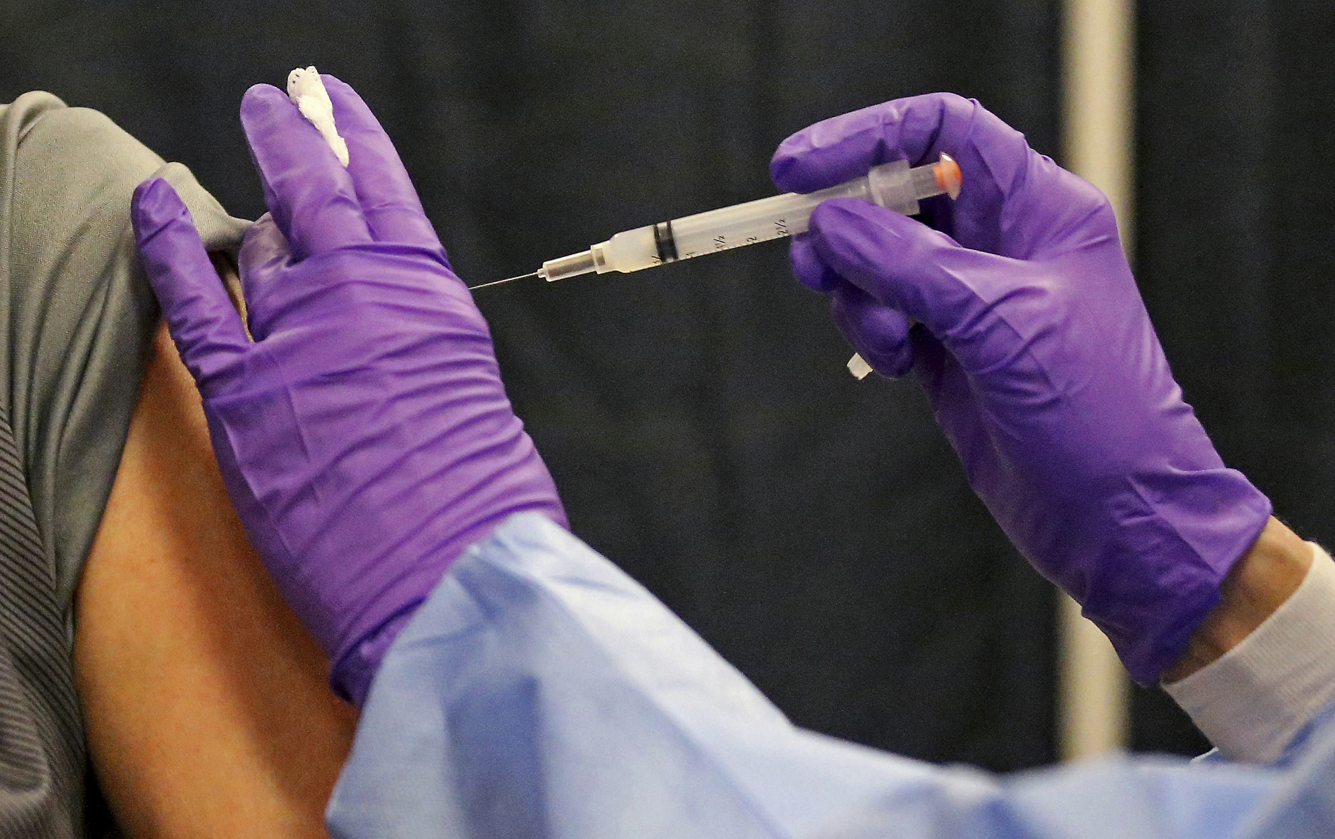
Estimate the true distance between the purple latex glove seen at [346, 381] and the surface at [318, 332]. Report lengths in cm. 1.8cm.
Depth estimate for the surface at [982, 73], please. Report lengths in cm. 70.8cm.
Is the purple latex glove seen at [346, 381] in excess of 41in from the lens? No.
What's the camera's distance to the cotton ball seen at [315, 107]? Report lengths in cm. 49.8cm.
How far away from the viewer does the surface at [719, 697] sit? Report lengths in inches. 14.4in.
